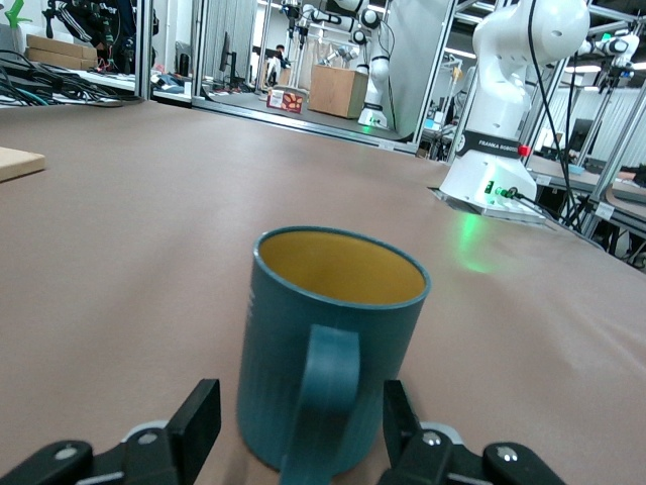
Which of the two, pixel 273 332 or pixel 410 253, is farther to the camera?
pixel 410 253

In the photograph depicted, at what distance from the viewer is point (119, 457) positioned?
10.9 cm

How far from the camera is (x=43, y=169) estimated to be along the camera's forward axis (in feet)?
1.642

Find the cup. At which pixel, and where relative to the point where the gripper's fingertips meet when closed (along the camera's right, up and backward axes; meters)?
(273,344), offset (-0.010, 0.024, 0.012)

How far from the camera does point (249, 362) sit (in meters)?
0.169

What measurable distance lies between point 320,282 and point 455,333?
16.8cm

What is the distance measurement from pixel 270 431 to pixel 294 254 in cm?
8.2

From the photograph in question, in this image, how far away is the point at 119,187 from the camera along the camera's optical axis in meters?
0.495

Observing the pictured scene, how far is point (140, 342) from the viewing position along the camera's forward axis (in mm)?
239

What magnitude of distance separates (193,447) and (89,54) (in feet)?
8.879

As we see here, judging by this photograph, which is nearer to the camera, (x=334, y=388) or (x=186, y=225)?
(x=334, y=388)

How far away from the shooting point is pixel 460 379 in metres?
0.269

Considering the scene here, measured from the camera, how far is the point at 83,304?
0.261 meters

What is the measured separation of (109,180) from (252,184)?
0.212m

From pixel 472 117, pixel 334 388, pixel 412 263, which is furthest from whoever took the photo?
pixel 472 117

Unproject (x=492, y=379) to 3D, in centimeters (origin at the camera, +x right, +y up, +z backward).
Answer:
(11.8, -9.4, -27.6)

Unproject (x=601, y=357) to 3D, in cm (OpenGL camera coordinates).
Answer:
(23.9, -9.6, -33.7)

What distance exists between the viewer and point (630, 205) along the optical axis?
4.852ft
